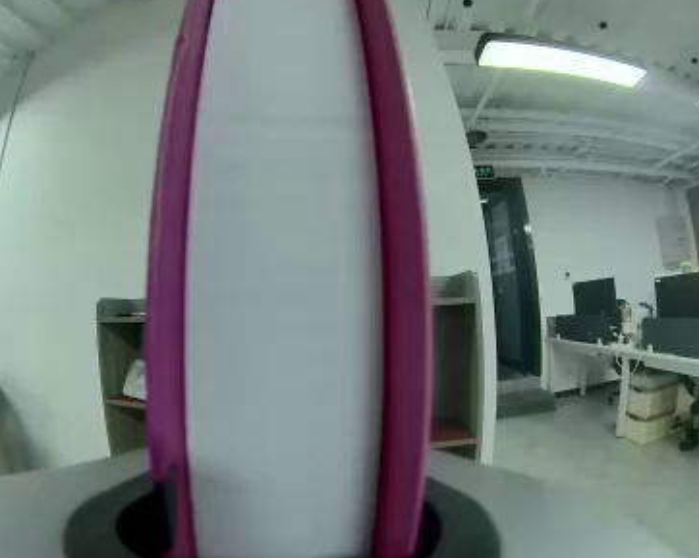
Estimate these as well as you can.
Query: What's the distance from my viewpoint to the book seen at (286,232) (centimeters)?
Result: 7.3cm
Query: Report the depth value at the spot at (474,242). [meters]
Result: 0.710m
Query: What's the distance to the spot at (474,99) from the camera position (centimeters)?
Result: 219.7cm
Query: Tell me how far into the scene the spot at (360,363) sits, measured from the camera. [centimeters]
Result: 7.4cm
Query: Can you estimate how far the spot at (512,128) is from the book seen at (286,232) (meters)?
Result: 3.110m
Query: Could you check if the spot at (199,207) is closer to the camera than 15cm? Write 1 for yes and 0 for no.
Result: 1
